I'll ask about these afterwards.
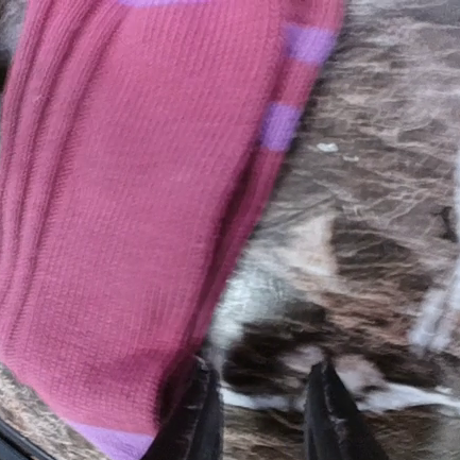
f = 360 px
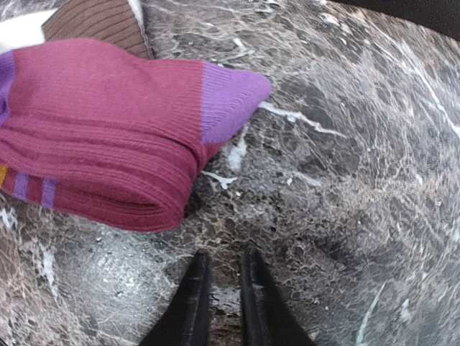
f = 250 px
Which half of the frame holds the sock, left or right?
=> left
